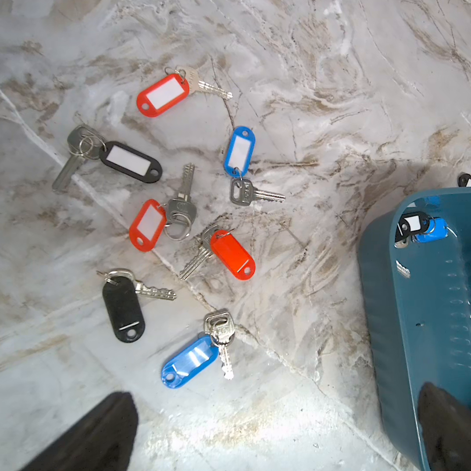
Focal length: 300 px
Question: With x set to the black-tagged key at pixel <120, 291>'s center column, would img[:, :x] contain the blue-tagged key at pixel <199, 355>'s center?
Answer: no

Question: To get farther from the black-tagged key at pixel <120, 291>, which way should the gripper slide sideways in the camera's view, left or right?
Answer: right

Question: Which has less clearance from the photo's top edge, the blue-tagged key at pixel <199, 355> or the silver key at pixel <245, 192>?
Answer: the silver key

